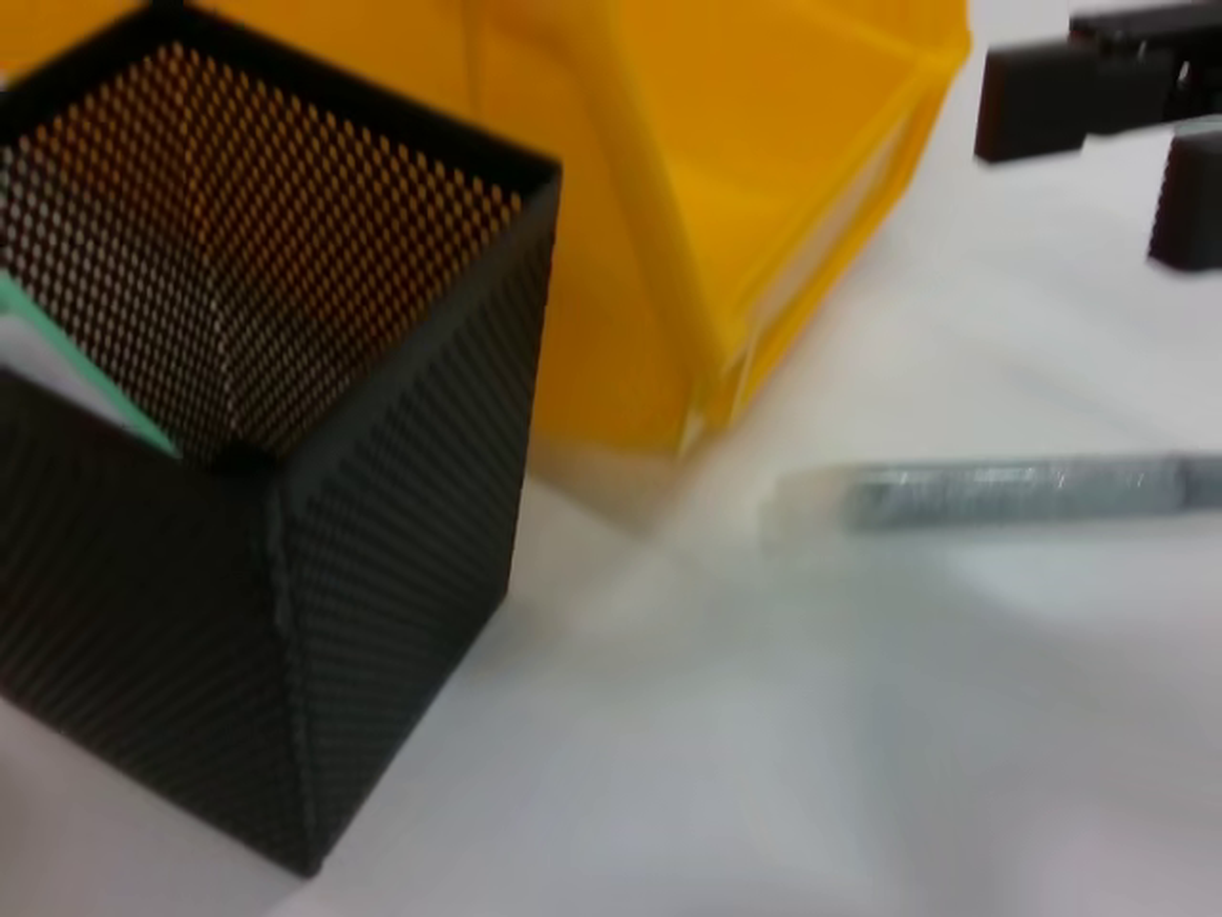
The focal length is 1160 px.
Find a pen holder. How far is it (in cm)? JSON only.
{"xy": [266, 480], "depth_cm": 12.6}
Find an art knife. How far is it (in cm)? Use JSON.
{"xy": [1014, 491], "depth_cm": 27.1}
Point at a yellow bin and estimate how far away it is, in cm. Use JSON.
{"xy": [764, 172], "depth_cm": 32.8}
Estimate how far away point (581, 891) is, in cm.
21.1
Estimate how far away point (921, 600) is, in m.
0.261
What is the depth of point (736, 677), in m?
0.242
